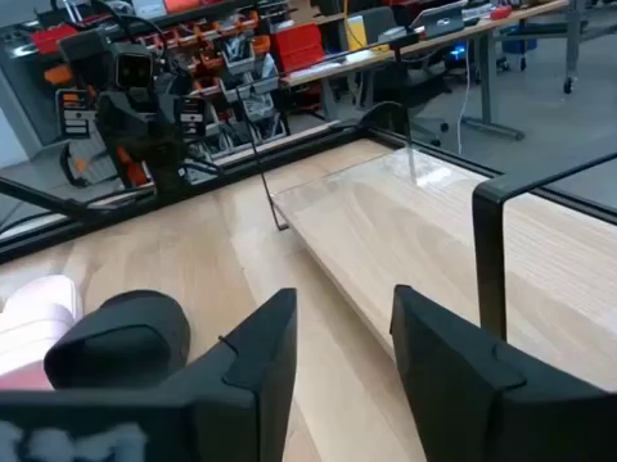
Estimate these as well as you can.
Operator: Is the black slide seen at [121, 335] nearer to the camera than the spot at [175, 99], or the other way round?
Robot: The black slide seen at [121, 335].
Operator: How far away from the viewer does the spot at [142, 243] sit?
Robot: About 24.0 inches from the camera.
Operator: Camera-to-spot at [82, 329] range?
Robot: Roughly 12.7 inches from the viewpoint.
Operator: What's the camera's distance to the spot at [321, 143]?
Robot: It's roughly 30.6 inches from the lens.
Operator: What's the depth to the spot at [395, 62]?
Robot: It's 103.1 inches away.
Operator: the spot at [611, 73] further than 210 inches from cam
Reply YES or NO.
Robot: NO
